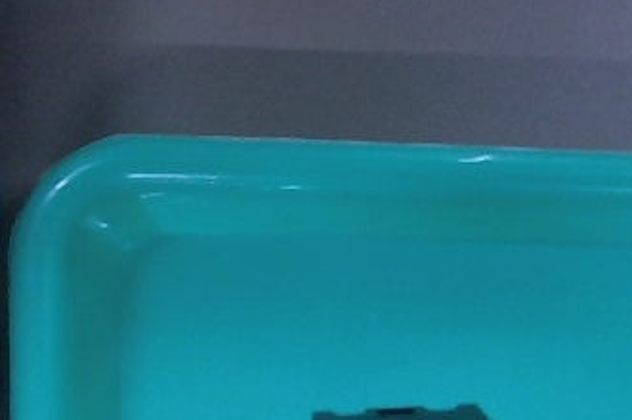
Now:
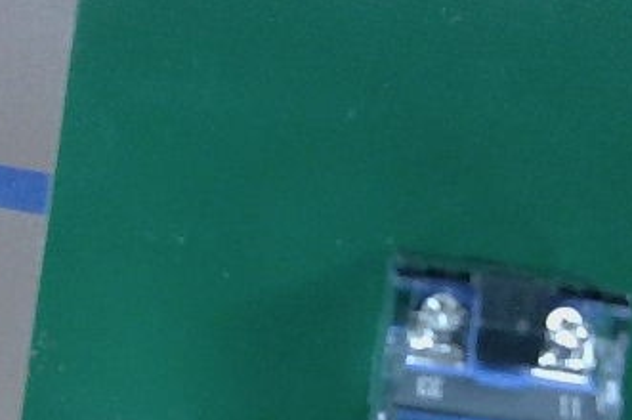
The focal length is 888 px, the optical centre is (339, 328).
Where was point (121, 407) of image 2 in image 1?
out of view
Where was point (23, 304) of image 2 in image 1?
out of view
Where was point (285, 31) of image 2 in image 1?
out of view
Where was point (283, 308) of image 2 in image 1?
out of view
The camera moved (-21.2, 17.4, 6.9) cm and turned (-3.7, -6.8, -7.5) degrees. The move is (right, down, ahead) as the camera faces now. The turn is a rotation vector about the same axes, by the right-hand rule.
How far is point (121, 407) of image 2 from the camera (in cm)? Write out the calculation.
Match in image 1: out of view, so can't triangulate
Depth by eye: about 14.3 cm
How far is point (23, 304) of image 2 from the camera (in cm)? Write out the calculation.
Match in image 1: out of view, so can't triangulate
Depth by eye: about 21.5 cm
